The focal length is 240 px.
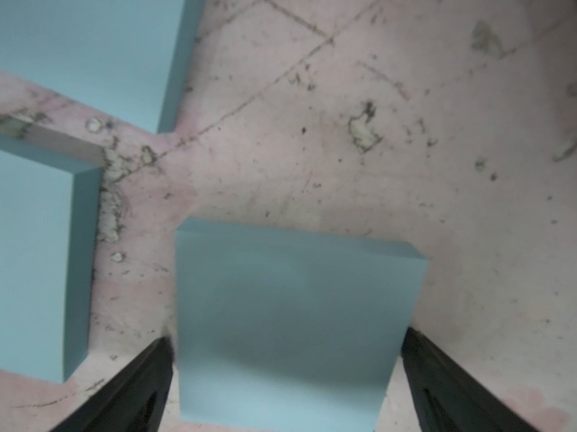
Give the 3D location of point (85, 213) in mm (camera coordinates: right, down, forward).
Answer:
(-62, -1, 73)

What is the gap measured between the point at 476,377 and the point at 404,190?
8.7cm

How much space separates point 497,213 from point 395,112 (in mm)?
48

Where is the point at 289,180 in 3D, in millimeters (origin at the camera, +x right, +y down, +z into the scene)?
(0, -11, 76)

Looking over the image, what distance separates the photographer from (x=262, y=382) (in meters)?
0.089

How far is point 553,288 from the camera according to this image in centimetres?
9.1

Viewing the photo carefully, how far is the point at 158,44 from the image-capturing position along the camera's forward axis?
5.6cm

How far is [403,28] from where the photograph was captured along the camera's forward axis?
0.064m

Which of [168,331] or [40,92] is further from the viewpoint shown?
[168,331]

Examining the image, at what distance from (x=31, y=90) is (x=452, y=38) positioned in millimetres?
118

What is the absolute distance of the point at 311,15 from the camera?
63mm

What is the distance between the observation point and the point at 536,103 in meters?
0.070

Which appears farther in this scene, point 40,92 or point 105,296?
point 105,296

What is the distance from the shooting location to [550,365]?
0.103 metres

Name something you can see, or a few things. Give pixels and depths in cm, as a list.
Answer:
- table (430, 149): 7.4 cm

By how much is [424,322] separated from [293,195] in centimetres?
6.9

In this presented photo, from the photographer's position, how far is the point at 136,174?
2.95 inches

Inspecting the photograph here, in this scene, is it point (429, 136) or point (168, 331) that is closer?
point (429, 136)
